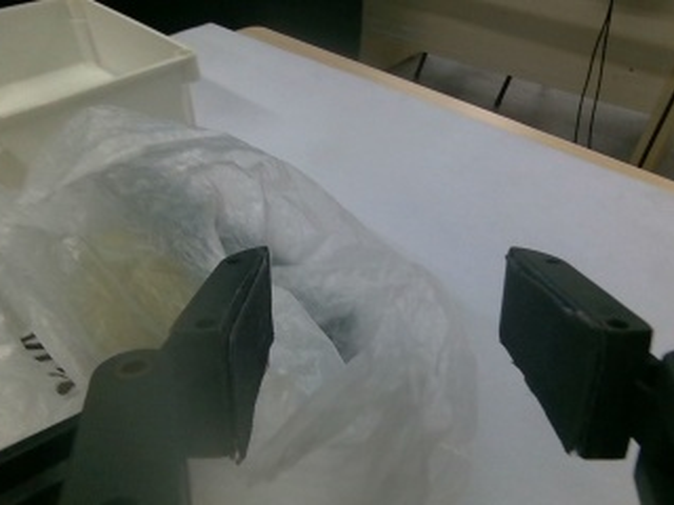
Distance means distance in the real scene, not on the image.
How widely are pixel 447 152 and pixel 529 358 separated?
0.356 m

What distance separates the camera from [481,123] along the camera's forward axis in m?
0.452

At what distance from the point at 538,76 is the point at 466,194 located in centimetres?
130.0

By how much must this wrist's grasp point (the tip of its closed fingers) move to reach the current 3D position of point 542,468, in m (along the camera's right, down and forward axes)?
(0.089, 0.099, 0.107)

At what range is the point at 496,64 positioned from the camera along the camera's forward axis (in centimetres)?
150.9

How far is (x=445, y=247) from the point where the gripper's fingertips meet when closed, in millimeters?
226

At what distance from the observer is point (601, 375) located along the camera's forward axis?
6.6cm

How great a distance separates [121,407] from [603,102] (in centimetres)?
161.1

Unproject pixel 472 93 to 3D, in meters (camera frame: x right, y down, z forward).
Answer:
(0.573, -0.670, 1.911)

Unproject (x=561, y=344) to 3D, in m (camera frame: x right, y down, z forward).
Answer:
(0.037, 0.015, 0.074)

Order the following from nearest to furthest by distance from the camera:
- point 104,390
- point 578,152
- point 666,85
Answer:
1. point 104,390
2. point 578,152
3. point 666,85

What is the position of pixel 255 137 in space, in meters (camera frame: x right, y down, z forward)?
(-0.079, -0.112, 0.449)

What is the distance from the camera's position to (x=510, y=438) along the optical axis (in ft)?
0.755

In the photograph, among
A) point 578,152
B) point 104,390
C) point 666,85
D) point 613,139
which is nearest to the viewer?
point 104,390

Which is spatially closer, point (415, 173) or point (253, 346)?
point (253, 346)

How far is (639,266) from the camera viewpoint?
30.6 cm

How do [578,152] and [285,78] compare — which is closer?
[578,152]

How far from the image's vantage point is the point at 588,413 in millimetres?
69

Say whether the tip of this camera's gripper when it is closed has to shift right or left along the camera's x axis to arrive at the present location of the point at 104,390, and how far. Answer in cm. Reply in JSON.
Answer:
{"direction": "left", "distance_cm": 4.2}

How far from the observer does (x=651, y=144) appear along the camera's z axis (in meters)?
1.336

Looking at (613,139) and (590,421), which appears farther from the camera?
(613,139)

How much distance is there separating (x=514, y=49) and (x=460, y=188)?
1.300 metres

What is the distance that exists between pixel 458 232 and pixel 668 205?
0.173 metres

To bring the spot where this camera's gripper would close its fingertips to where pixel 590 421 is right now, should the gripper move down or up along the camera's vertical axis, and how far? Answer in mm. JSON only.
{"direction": "down", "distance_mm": 20}

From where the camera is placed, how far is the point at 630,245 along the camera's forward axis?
322 millimetres

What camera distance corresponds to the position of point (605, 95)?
1.338 metres

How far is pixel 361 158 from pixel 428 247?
0.126 metres
